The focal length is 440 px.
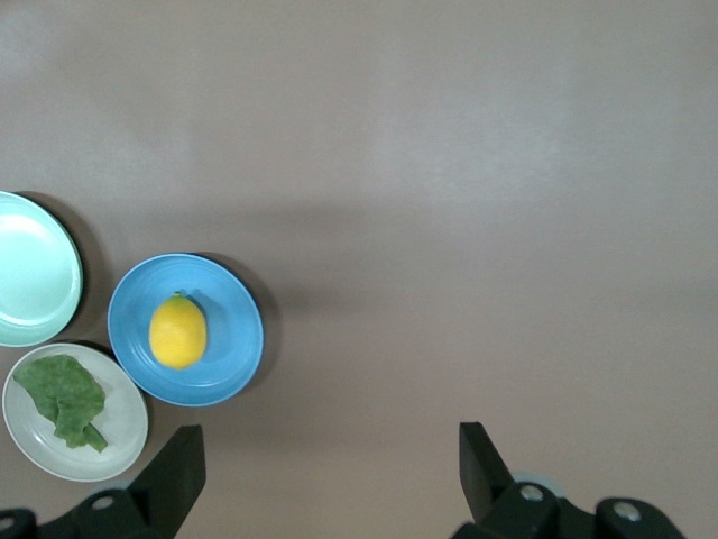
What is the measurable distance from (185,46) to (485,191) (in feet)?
1.276

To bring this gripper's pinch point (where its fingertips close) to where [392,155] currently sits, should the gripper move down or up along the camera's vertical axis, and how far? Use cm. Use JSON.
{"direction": "up", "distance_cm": 19.5}

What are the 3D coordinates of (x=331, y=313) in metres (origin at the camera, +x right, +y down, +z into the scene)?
(-0.038, 0.053, 0.546)

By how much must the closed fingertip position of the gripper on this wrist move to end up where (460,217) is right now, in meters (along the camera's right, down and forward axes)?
(0.127, -0.123, 0.349)

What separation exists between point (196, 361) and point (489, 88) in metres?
0.484

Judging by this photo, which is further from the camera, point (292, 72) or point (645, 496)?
point (645, 496)

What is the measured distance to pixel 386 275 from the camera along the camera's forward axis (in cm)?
53.2

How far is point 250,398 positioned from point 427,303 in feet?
0.871

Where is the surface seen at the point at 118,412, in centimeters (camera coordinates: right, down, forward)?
(-33.0, 19.2, 58.4)

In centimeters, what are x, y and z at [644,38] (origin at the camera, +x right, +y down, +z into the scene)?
(30.5, -25.0, 46.3)

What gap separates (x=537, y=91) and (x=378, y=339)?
0.342m

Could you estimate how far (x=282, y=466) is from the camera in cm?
59.0

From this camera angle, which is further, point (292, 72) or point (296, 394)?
point (296, 394)

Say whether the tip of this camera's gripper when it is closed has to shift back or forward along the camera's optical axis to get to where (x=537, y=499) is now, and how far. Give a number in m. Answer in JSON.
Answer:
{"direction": "back", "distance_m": 0.062}

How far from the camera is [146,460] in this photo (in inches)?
23.81

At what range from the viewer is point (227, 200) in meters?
0.531

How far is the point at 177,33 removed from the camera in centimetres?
50.2

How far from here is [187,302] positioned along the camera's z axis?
0.512 meters

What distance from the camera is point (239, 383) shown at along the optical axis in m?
0.545

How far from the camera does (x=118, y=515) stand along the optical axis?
3.86 inches

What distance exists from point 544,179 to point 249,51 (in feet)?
1.217

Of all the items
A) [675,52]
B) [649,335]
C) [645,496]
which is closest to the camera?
[675,52]

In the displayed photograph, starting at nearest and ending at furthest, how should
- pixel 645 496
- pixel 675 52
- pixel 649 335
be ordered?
pixel 675 52 < pixel 649 335 < pixel 645 496

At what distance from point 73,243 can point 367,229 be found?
14.46 inches

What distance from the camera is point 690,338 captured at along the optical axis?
20.30 inches

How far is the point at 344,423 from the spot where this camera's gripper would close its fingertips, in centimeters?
43.1

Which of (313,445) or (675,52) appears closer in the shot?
(675,52)
